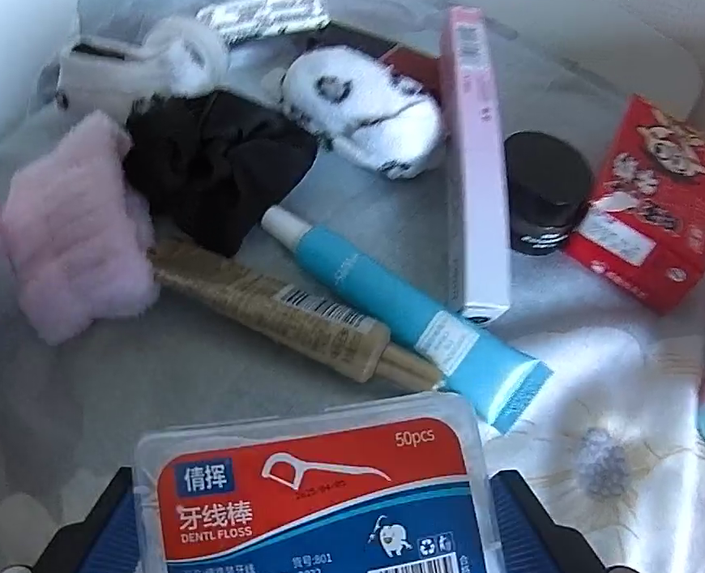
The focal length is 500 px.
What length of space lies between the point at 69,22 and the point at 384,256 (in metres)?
0.24

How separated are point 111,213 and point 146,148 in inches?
1.30

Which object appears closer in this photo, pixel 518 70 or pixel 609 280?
pixel 609 280

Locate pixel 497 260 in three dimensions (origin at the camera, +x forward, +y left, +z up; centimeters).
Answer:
(16.7, -5.0, 1.0)

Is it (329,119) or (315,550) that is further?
(329,119)

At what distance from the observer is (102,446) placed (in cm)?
15.0

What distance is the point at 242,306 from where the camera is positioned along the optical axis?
0.17 metres

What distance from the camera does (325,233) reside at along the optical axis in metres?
0.18

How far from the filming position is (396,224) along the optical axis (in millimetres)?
195

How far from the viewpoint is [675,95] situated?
0.21 meters

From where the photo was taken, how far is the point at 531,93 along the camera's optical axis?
22.2 centimetres

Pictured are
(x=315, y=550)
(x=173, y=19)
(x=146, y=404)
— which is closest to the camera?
(x=315, y=550)

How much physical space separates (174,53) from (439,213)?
0.14 m

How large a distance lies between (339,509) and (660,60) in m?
0.26

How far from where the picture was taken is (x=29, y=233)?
0.15m

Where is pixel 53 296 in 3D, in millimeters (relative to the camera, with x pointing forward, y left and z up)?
(156, 107, -1)

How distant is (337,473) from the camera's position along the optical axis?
3.89 inches
